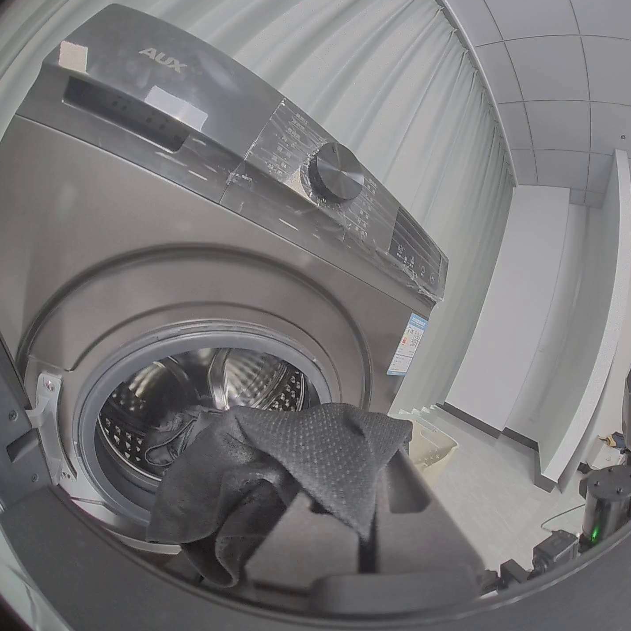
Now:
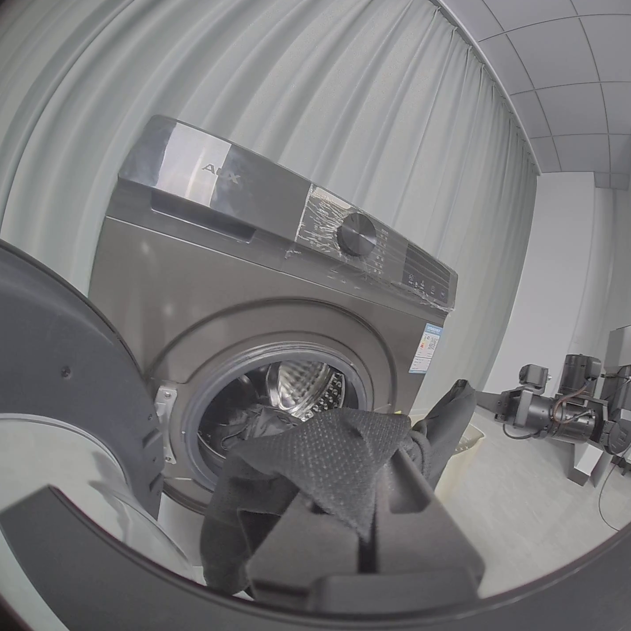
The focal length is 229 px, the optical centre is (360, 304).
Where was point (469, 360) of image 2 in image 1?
[433, 367]
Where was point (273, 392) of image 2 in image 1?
[218, 391]
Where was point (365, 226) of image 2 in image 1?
[349, 160]
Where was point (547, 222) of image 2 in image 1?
[520, 233]
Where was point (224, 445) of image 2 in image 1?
[149, 458]
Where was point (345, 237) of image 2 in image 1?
[321, 172]
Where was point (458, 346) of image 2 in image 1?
[425, 349]
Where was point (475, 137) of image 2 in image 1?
[460, 138]
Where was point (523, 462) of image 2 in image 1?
[490, 470]
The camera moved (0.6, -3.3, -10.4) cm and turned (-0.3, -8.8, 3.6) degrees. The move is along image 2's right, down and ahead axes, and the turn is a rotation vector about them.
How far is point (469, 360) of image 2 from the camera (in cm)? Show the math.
In image 1: (433, 367)
Lens distortion: too large to triangulate
Depth by eye ≈ 185.3 cm
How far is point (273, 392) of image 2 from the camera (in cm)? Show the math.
In image 1: (218, 391)
Lens distortion: too large to triangulate
Depth by eye ≈ 61.0 cm
